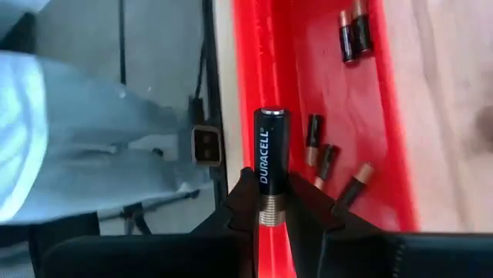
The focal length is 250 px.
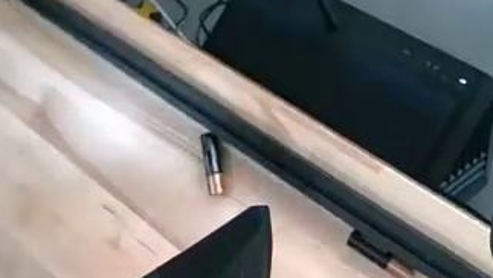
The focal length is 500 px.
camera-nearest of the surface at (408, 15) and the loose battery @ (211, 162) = loose battery @ (211, 162)
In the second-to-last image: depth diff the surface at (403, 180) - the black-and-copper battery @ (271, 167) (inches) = 5
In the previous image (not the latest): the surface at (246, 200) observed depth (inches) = 3
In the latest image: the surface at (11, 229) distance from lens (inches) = 19
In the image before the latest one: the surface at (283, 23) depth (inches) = 10
